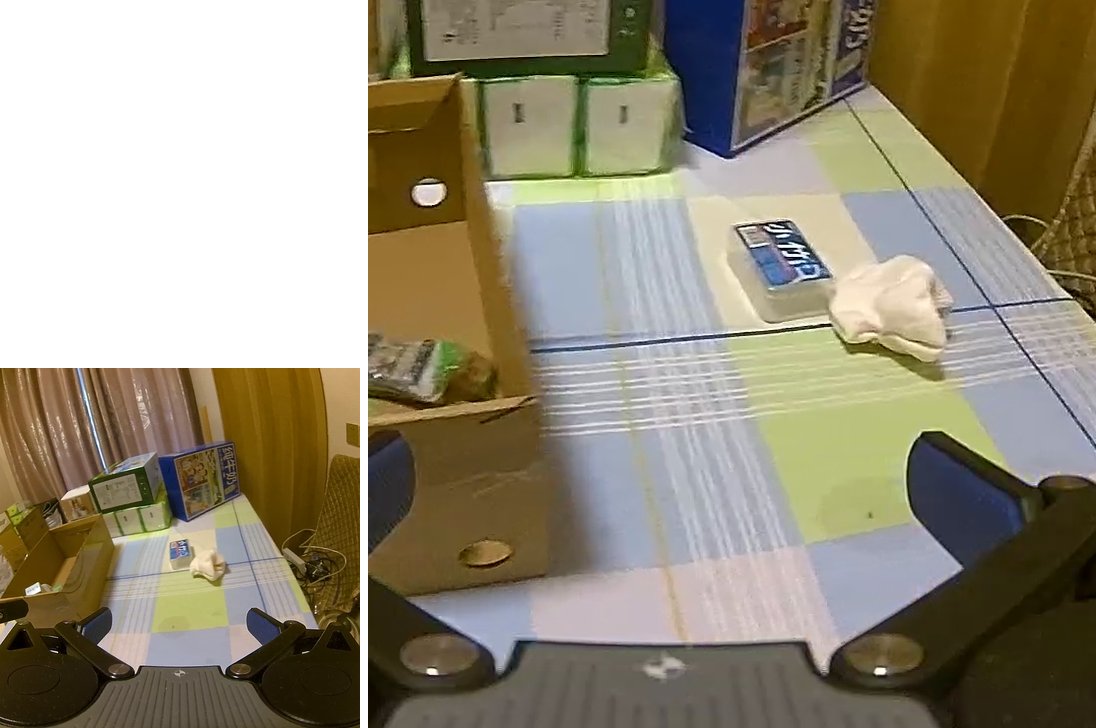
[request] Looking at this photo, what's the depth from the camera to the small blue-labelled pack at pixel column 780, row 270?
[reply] From the lens, the small blue-labelled pack at pixel column 780, row 270 is about 52.9 centimetres away.
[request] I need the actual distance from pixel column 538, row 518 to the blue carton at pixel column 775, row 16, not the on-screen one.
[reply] The distance separating pixel column 538, row 518 and the blue carton at pixel column 775, row 16 is roughly 51.7 centimetres.
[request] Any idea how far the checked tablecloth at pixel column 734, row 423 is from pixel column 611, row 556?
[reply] Between the checked tablecloth at pixel column 734, row 423 and pixel column 611, row 556, the distance is 12.2 centimetres.
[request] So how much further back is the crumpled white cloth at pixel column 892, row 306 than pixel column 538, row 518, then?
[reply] Compared with pixel column 538, row 518, the crumpled white cloth at pixel column 892, row 306 is farther from the lens by 17.5 centimetres.
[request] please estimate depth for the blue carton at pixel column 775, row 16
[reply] From the lens, the blue carton at pixel column 775, row 16 is about 64.3 centimetres away.
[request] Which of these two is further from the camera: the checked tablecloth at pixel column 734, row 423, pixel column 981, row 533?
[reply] In terms of distance to the camera, between the checked tablecloth at pixel column 734, row 423 and pixel column 981, row 533 the larger belongs to the checked tablecloth at pixel column 734, row 423.
